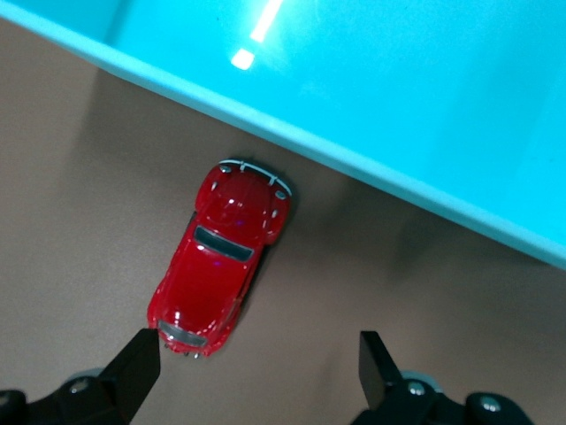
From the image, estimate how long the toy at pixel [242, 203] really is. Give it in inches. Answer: 4.2
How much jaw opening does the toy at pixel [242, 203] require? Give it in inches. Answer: 1.6
